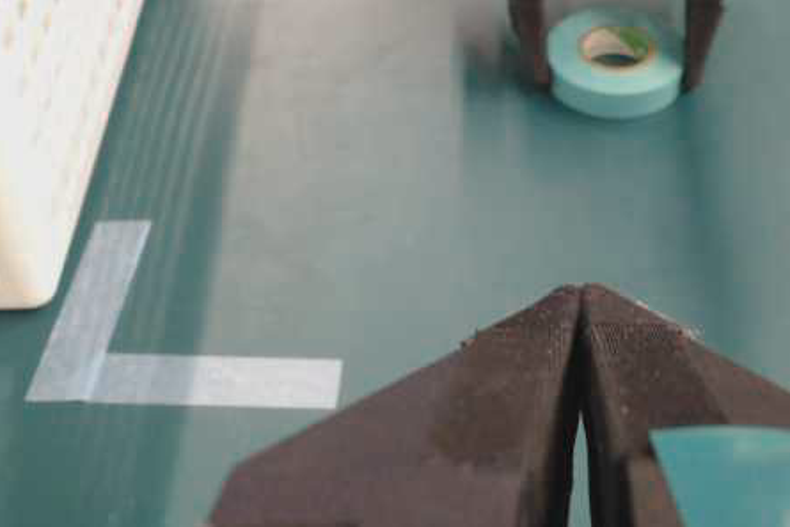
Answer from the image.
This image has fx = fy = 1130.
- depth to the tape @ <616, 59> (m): 0.427
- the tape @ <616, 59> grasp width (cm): 4.8
